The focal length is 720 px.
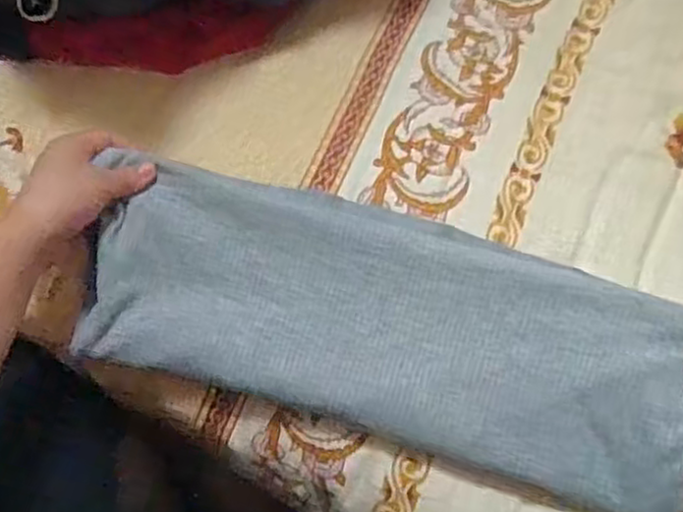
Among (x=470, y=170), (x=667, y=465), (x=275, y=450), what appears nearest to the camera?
(x=667, y=465)

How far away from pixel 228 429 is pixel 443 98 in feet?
1.03

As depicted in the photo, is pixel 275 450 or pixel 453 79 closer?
pixel 275 450

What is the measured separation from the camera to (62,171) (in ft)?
1.50

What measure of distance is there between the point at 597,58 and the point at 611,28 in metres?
0.03

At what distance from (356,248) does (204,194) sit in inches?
4.63

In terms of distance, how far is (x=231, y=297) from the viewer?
0.51 m

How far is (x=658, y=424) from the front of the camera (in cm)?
48.3

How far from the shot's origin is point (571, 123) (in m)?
0.61

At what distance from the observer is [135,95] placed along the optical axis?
61.0cm

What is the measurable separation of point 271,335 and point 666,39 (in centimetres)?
43.1

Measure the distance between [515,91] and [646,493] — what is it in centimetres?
31.9

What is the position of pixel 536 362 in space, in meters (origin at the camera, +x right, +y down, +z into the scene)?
(0.129, 0.071, 0.501)

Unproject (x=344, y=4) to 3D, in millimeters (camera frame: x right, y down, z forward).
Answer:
(2, -220, 631)

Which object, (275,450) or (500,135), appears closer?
(275,450)

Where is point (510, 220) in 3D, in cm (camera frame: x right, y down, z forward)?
(12.9, -2.7, 57.3)

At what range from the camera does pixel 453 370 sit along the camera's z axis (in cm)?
49.7

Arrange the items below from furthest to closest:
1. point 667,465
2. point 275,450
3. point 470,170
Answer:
point 470,170, point 275,450, point 667,465

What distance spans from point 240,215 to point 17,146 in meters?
0.20

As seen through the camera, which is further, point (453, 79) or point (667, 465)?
point (453, 79)

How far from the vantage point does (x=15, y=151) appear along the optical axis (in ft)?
1.81

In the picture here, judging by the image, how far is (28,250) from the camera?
1.365 ft

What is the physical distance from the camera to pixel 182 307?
0.50 meters
